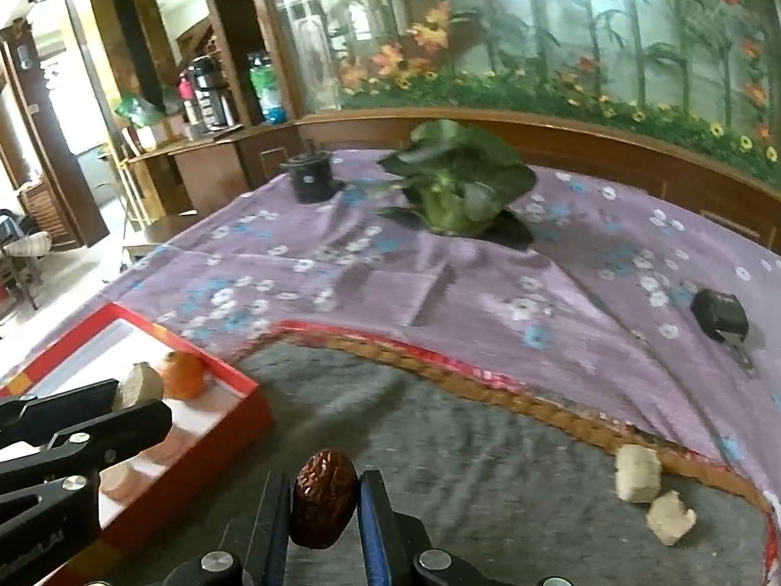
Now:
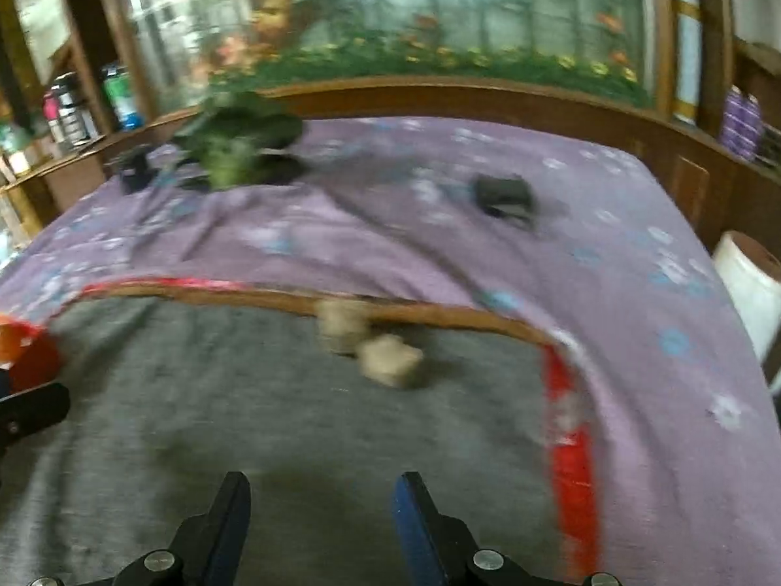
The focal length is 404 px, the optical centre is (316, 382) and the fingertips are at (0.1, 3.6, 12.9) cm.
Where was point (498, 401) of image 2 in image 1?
[733, 566]
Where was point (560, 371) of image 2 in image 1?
[774, 541]
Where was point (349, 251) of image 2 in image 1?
[608, 362]
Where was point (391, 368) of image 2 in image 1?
[676, 531]
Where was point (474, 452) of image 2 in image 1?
out of view
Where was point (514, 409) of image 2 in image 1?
[741, 575]
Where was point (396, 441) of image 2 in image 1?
out of view
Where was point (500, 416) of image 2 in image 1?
[733, 580]
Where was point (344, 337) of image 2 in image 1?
[644, 491]
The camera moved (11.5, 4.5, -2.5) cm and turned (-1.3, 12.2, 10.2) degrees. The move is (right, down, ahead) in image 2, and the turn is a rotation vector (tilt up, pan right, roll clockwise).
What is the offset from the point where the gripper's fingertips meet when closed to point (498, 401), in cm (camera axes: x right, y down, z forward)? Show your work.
In image 1: (733, 566)
Lens distortion: too large to triangulate
Depth ≈ 17.1 cm
Right of the camera ≈ 8.3 cm
Down from the camera ≈ 0.9 cm
Offset = (right, down, depth) - fingertips = (8.3, 0.9, 17.1) - (0.1, 3.6, 12.9) = (8.2, -2.7, 4.2) cm
Is that point where the fingertips would close? no
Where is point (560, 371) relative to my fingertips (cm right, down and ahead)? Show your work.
In image 1: (774, 541)
Lens distortion: too large to triangulate
Depth ≈ 16.9 cm
Right of the camera ≈ 11.7 cm
Down from the camera ≈ -0.5 cm
Offset = (right, down, depth) - fingertips = (11.7, -0.5, 16.9) - (0.1, 3.6, 12.9) = (11.6, -4.1, 4.0) cm
Is that point where the fingertips would close? no
